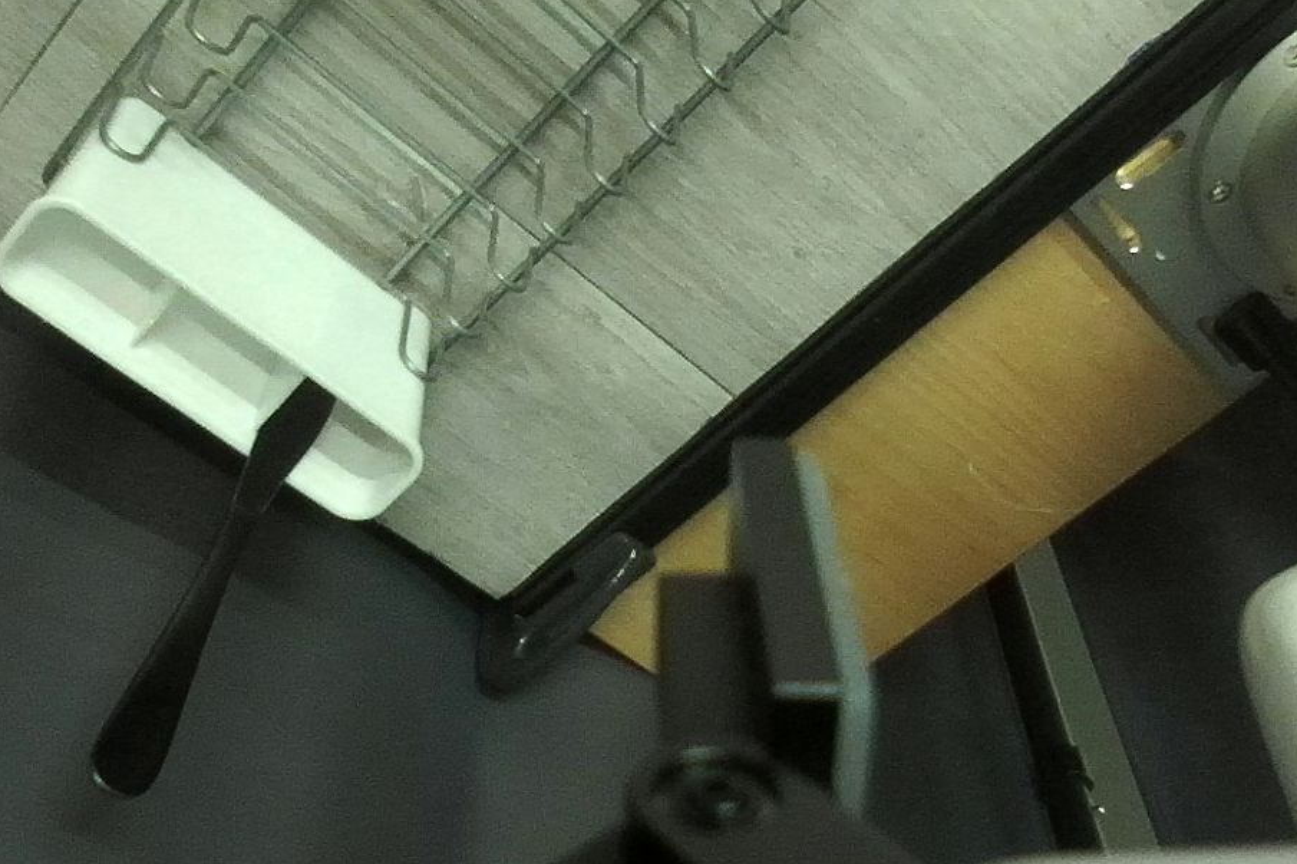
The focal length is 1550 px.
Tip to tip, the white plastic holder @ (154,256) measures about 6.1 inches.
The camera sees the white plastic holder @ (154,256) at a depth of 20.0 inches.
